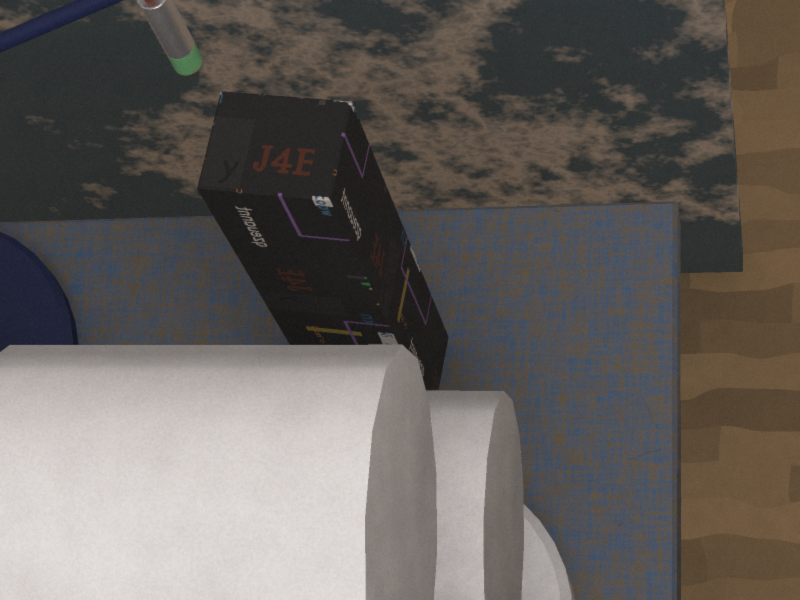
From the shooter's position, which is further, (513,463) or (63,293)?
(63,293)

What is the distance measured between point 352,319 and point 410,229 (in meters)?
0.134

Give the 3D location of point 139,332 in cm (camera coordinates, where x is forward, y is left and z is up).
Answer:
(90.6, 11.3, -1.4)

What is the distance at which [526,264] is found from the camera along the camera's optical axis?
0.887 m

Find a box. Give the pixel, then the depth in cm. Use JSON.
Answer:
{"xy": [318, 226], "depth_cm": 70.2}

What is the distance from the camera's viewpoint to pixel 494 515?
0.668 meters

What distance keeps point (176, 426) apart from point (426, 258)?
1.353 ft

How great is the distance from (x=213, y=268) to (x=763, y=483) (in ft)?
2.500

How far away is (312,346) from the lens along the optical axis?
0.521m

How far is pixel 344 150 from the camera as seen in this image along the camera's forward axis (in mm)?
691

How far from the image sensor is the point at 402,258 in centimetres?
78.5

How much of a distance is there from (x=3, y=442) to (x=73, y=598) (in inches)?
1.63

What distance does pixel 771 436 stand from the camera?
1584 millimetres

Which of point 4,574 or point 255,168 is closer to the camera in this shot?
point 4,574

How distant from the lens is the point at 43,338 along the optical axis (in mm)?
898

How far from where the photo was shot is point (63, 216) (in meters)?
1.614

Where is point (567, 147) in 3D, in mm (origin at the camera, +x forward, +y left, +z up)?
(1465, -117, 107)

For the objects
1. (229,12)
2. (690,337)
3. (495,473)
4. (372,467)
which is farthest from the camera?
(690,337)
